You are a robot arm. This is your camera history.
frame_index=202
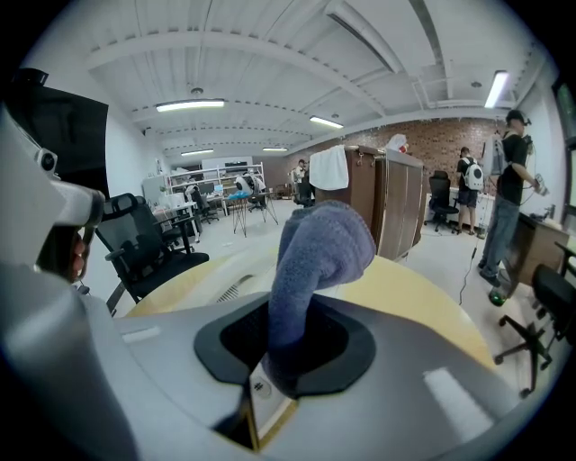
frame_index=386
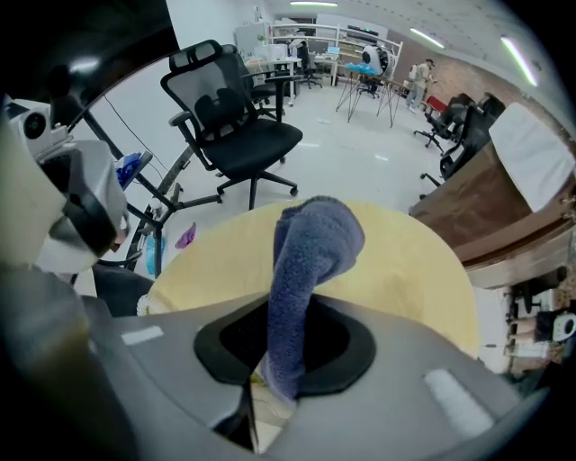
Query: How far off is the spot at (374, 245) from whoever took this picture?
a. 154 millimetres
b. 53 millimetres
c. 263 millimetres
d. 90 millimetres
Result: a
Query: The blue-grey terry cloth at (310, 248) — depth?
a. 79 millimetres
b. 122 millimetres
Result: a
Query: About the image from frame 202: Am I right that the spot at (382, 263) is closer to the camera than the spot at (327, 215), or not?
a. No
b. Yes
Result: a
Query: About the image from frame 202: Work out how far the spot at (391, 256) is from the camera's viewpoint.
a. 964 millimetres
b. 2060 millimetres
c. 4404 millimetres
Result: a
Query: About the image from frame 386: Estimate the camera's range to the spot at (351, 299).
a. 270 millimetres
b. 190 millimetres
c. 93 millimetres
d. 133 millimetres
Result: d
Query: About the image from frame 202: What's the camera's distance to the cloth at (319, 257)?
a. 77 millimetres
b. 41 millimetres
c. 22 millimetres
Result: a
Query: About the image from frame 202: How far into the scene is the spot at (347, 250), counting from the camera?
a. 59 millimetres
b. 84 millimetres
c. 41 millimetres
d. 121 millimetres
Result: b
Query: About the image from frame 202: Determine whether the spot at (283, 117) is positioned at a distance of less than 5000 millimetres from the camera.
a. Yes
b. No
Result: a
